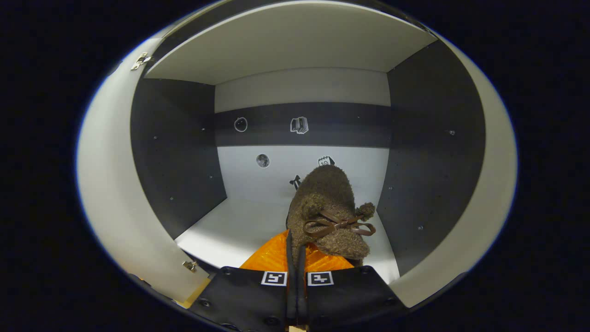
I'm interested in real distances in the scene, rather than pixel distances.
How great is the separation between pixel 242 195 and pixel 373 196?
16.15 inches

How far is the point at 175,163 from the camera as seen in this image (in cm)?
26.4

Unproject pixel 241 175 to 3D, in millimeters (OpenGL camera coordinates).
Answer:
(-170, -21, -435)

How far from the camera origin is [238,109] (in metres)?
0.366

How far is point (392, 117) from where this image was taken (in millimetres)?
286

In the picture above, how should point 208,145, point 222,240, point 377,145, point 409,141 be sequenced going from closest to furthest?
point 409,141 → point 222,240 → point 377,145 → point 208,145

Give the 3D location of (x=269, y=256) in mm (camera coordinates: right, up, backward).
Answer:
(-20, -73, -91)

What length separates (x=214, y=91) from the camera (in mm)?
355

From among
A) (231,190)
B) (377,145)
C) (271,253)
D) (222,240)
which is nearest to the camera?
(271,253)

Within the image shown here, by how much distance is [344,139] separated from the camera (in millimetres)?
340

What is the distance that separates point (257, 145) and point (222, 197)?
9.65 inches

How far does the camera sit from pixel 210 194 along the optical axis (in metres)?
0.398

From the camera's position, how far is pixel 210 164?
399mm

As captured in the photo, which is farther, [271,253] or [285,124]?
[285,124]

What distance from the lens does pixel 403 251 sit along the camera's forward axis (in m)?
0.173

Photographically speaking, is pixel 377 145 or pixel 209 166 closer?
pixel 377 145

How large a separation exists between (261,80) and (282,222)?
0.435 metres

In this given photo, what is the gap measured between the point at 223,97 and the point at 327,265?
0.495m

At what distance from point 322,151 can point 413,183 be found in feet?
0.755

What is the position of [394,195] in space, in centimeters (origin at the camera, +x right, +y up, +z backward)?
(22.4, -6.6, -27.5)

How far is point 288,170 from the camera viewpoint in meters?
0.397

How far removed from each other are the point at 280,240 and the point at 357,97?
364mm

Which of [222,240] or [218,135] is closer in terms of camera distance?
[222,240]
